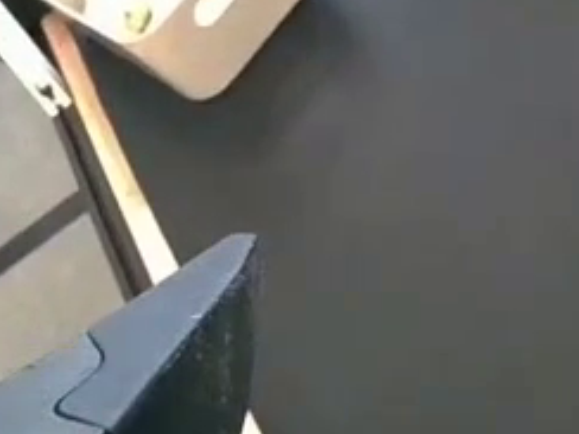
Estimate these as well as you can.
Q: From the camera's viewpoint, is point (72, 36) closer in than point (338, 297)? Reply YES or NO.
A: NO.
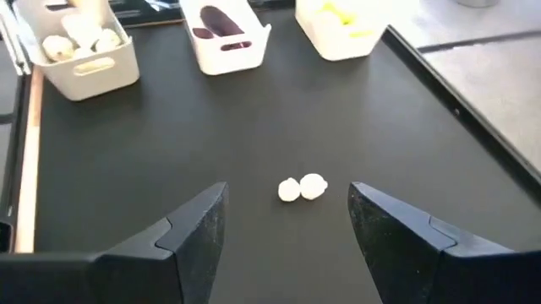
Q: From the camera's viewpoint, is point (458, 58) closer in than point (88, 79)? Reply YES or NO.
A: NO.
